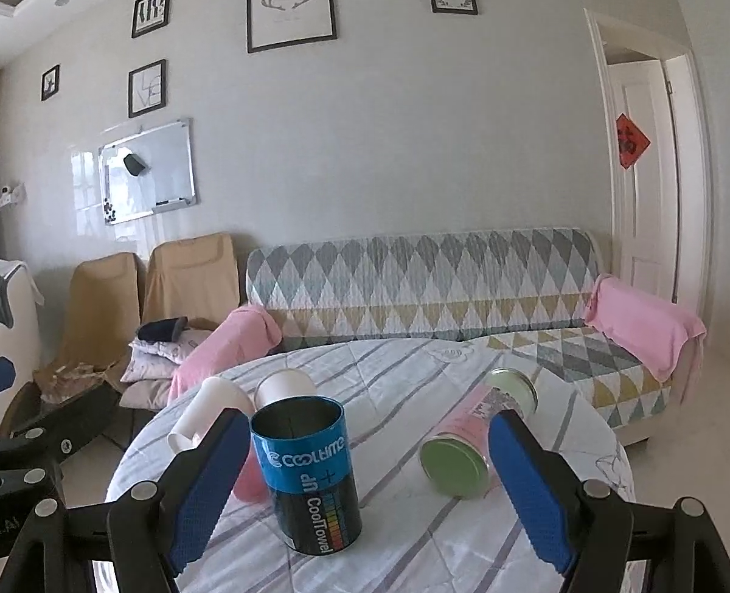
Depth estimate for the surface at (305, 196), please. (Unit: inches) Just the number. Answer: 62.1
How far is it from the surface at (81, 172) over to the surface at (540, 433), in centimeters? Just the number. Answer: 221.9
